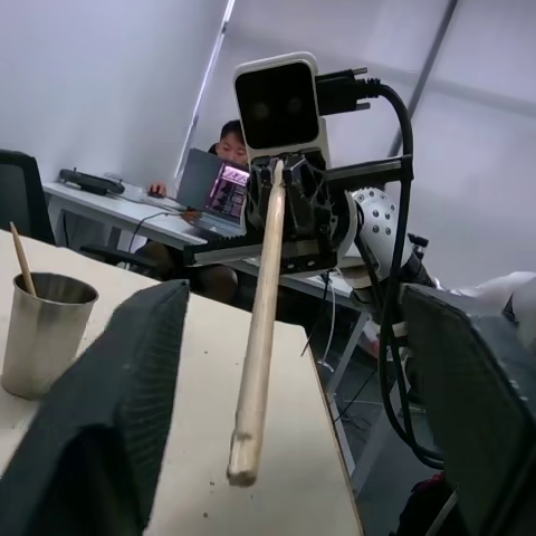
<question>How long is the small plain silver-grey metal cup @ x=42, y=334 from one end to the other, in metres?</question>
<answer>0.098</answer>
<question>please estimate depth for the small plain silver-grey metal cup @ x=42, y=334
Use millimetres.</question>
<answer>333</answer>
